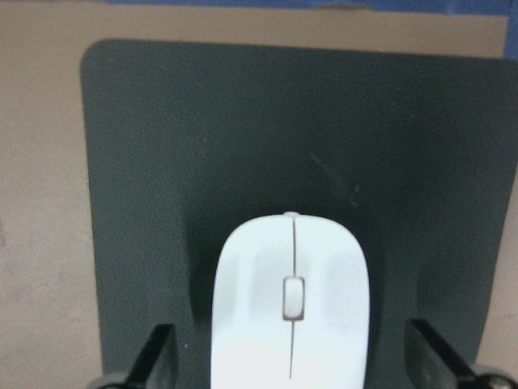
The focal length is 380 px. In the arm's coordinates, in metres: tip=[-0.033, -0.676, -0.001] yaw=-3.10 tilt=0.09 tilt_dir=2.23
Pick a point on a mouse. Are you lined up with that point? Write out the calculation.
Mouse: at (290, 299)
Spot straight below the gripper: (288, 331)
Offset right in the picture ≈ -0.002 m
Offset up in the picture ≈ 0.026 m
Picture right, in the arm's axes = (cos(yaw), sin(yaw)) = (cos(-3.10), sin(-3.10)) = (-0.999, -0.042)
Picture up, in the arm's axes = (-sin(yaw), cos(yaw)) = (0.042, -0.999)
Move = offset right × picture right + offset up × picture up = -0.002 × (-0.999, -0.042) + 0.026 × (0.042, -0.999) = (0.003, -0.026) m
Target = tip + move = (-0.033, -0.676) + (0.003, -0.026) = (-0.030, -0.702) m
Distance to move = √(0.003² + (-0.026)²) = 0.026 m
Lined up (within 0.02 m)? 0.026 ≥ 0.02, so no
